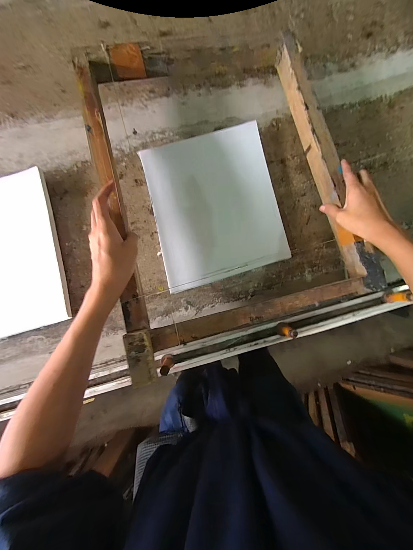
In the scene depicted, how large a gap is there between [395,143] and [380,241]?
0.968ft

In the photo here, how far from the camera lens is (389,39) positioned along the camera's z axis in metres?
0.468

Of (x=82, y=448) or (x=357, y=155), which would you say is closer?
(x=357, y=155)

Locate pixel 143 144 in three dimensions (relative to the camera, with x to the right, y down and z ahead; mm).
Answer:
(-124, -257, 424)

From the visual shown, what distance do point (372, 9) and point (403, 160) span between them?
1.186ft

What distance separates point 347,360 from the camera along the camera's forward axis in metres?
1.202

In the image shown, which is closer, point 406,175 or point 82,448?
point 406,175

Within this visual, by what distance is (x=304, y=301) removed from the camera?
0.325 m

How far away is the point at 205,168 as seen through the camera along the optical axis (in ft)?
1.328

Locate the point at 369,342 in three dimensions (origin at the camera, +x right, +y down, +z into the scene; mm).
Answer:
(924, 386, 1228)

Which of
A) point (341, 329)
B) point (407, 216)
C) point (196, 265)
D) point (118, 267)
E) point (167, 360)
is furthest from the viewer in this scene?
point (341, 329)

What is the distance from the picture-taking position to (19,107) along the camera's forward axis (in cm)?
42.1

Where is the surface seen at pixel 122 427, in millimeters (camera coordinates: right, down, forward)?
(-441, 802, 1138)

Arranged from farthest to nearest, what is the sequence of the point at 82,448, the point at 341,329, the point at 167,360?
1. the point at 341,329
2. the point at 82,448
3. the point at 167,360

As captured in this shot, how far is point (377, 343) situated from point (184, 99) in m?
1.485

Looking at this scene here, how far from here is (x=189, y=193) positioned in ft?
1.304

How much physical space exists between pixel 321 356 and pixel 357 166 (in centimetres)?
106.8

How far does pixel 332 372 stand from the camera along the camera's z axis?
1.183 metres

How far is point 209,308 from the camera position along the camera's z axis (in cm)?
38.7

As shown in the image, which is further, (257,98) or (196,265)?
(257,98)

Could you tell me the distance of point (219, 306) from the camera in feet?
1.274

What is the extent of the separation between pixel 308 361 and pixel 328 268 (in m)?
0.978

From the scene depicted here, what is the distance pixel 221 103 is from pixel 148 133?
16.3 cm
